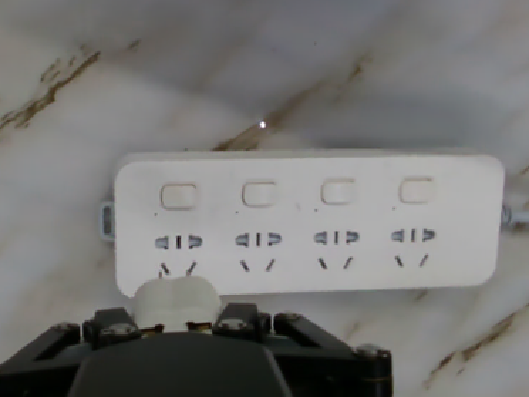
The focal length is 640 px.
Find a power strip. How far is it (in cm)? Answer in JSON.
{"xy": [337, 219], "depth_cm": 33.8}
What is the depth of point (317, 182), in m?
0.33
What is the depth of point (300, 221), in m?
0.34
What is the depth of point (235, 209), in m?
0.33
